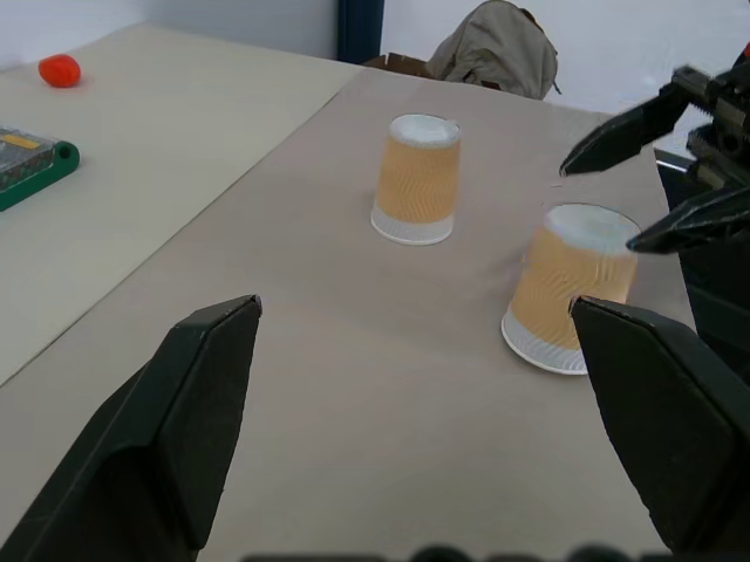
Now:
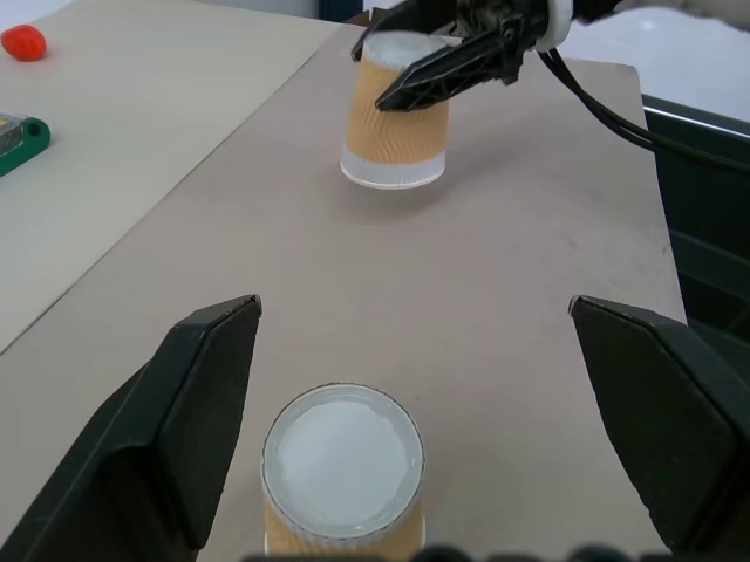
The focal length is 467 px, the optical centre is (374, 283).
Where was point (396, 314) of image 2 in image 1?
[417, 352]
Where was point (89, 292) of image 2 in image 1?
[110, 314]
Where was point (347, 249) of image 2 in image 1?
[368, 285]
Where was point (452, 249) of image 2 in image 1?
[472, 291]
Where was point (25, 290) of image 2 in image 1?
[46, 309]
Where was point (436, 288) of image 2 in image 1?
[456, 328]
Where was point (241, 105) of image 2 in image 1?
[266, 139]
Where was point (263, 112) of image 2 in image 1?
[286, 147]
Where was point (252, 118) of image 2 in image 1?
[276, 152]
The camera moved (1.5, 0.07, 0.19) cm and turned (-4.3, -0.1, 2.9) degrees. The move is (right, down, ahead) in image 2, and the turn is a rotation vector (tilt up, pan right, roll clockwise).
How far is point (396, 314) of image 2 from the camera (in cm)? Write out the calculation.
Same point in image 1: (417, 352)
Lens distortion: small
With the camera's turn undone = (417, 352) rotated by (4.3, 0.1, -2.9) degrees = (420, 314)
Shift in x = 420 - 396 = 24 px
Pixels from centre = 420 - 374 = 46 px
Depth = (focal length × move right - pixels from centre × move ahead) / shift = (467 × 1.5 - 46 × 0.19) / 24 = (700.5 - 8.74) / 24 = 691.76 / 24 = 28.8 cm
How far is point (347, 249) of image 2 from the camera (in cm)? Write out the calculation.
Same point in image 1: (368, 285)
Lens distortion: small
With the camera's turn undone = (368, 285) rotated by (4.3, 0.1, -2.9) degrees = (368, 250)
Shift in x = 368 - 347 = 21 px
Pixels from centre = 368 - 374 = -6 px
Depth = (focal length × move right - pixels from centre × move ahead) / shift = (467 × 1.5 - (-6) × 0.19) / 21 = (700.5 - (-1.14)) / 21 = 701.64 / 21 = 33.4 cm
